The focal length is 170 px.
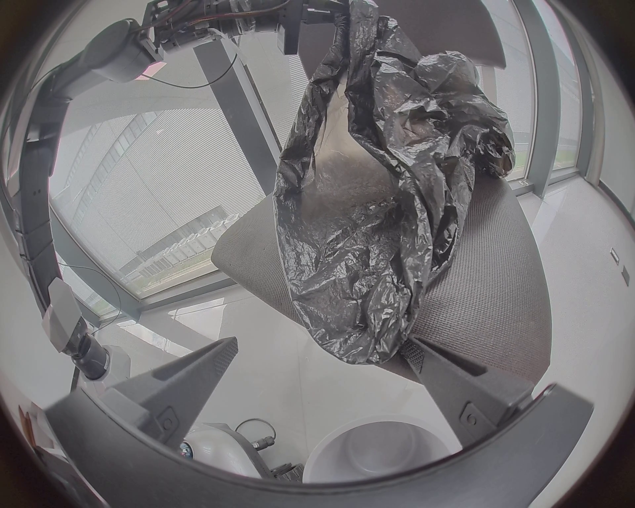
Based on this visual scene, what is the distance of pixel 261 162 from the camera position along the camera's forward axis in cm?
37.7

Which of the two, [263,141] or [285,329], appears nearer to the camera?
[263,141]

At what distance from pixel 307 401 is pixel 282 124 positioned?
2.683 ft

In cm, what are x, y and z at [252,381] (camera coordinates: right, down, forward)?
(-21.1, 41.8, 46.7)

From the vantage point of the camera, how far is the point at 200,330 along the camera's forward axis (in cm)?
68.5

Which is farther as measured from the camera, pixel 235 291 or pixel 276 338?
pixel 235 291

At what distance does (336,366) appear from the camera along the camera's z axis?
0.435m

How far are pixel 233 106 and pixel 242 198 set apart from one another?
36.8 cm

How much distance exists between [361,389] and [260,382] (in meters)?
0.320

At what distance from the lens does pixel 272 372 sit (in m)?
0.474

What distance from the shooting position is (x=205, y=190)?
1.854ft

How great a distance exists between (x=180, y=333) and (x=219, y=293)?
31.6cm

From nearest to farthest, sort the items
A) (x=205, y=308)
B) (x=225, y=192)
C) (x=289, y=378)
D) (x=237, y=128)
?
(x=237, y=128) → (x=289, y=378) → (x=225, y=192) → (x=205, y=308)

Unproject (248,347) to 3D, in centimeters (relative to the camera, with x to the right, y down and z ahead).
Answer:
(-24.9, 34.1, 56.1)

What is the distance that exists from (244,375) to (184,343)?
0.440 meters

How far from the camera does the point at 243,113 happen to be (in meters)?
0.295

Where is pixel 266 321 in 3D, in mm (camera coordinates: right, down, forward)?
(-190, 256, 613)

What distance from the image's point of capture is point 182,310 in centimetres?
83.1

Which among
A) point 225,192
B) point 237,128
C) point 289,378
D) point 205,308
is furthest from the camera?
point 205,308

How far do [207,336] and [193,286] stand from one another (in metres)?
0.341

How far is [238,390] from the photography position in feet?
1.491

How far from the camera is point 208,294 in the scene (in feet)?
2.765

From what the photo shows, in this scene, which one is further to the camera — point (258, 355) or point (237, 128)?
point (258, 355)
